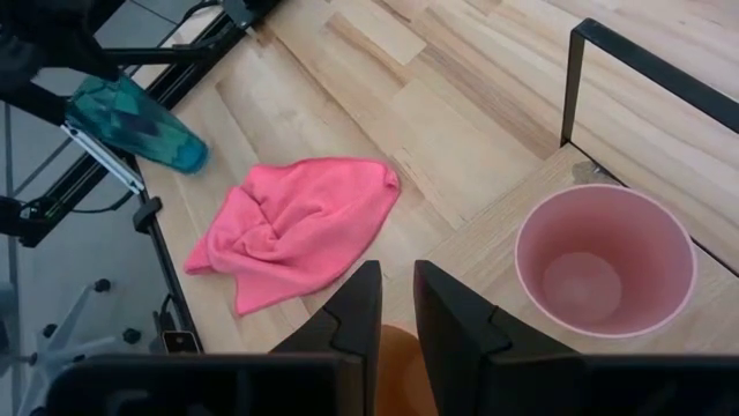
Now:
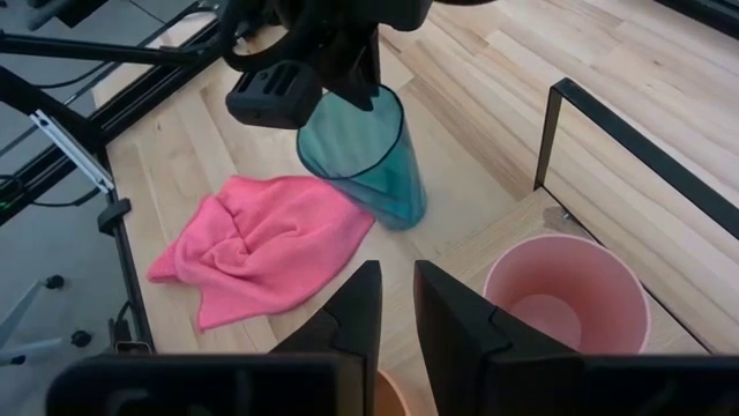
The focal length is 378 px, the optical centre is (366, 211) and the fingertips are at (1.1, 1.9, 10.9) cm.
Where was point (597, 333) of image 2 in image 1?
[640, 287]
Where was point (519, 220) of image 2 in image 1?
[546, 179]
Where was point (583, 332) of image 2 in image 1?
[624, 288]
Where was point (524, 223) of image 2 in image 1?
[553, 182]
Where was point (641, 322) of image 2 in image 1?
[686, 268]
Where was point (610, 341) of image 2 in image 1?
[655, 293]
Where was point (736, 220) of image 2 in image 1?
out of view
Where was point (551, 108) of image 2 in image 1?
[573, 53]
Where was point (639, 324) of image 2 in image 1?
[684, 270]
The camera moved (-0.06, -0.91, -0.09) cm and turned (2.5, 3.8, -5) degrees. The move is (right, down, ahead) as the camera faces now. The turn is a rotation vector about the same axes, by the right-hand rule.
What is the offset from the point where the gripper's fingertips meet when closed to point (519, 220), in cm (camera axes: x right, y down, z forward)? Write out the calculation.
Same point in image 1: (546, 179)
Lens distortion: small
With the camera's turn undone = (546, 179) rotated by (-2.5, -3.8, 5) degrees = (517, 210)
Parallax in y = 210 - 220 = -10 px
Pixels from centre = 210 - 211 = -1 px
Depth = (focal length * move down - pixels from centre * move ahead) / parallax = (378 * (-0.91) - (-1) * (-0.09)) / (-10) = (-343.98 - 0.09) / (-10) = -344.07 / (-10) = 34.4 cm
Right of the camera = (x - centre x) * depth / focal length = (519 - 366) * 34.4 / 378 = 13.9 cm
Down from the camera = (y - centre y) * depth / focal length = (220 - 211) * 34.4 / 378 = 0.8 cm
From the fingertips = (right, down, depth) - fingertips = (13.9, 0.8, 34.4) - (1.1, 1.9, 10.9) = (12.8, -1.1, 23.5) cm
Between the fingers? no
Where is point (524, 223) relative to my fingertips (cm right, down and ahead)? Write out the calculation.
Same point in image 1: (553, 182)
Lens distortion: small
With the camera's turn undone = (553, 182) rotated by (-2.5, -3.8, 5) degrees = (524, 214)
Parallax in y = 214 - 223 = -9 px, too small to triangulate
Depth ≈ 33.3 cm
Right of the camera = (x - centre x) * depth / focal length = (524 - 366) * 33.3 / 378 = 13.9 cm
Down from the camera = (y - centre y) * depth / focal length = (223 - 211) * 33.3 / 378 = 1.1 cm
From the fingertips = (right, down, depth) - fingertips = (13.9, 1.1, 33.3) - (1.1, 1.9, 10.9) = (12.8, -0.8, 22.4) cm
Between the fingers? no
